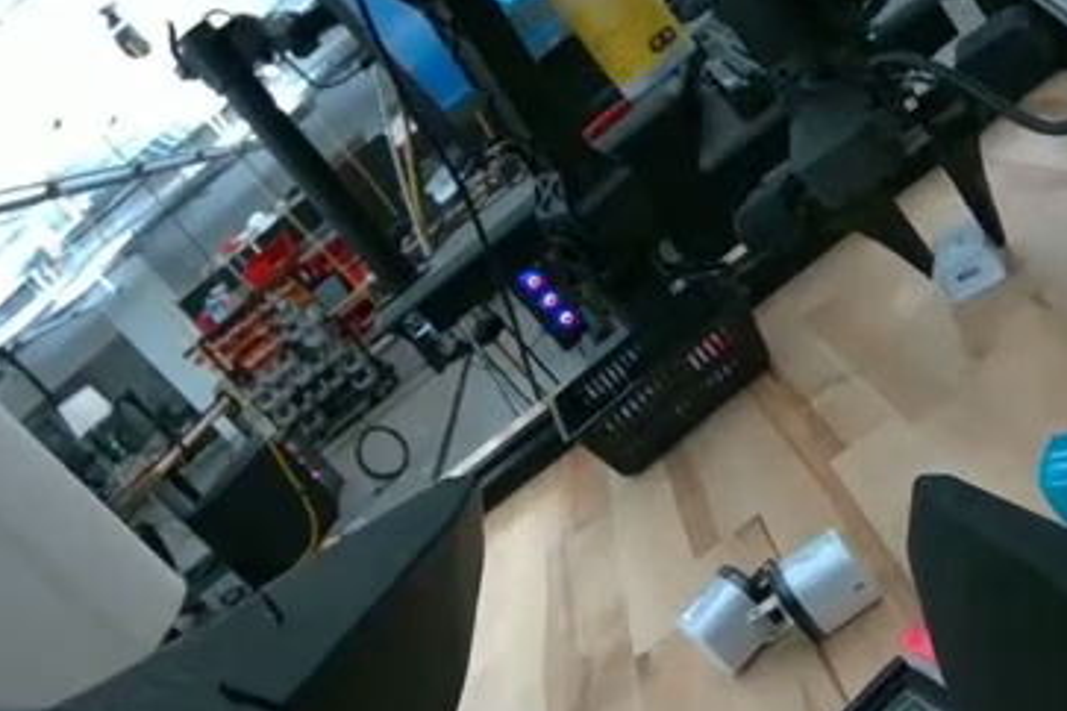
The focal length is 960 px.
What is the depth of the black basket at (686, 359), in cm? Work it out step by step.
Actual span ≈ 13.7 cm
Edge pixels: (586, 442), (749, 307)
Span in the image = √((749 - 586)² + (442 - 307)²) = 212 px
Distance from the camera = focal length × actual span / span in the image = 960 × 13.7 / 212 = 62.0 cm
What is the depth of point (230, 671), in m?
0.06
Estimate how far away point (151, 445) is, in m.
4.04
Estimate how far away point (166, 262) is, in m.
3.97
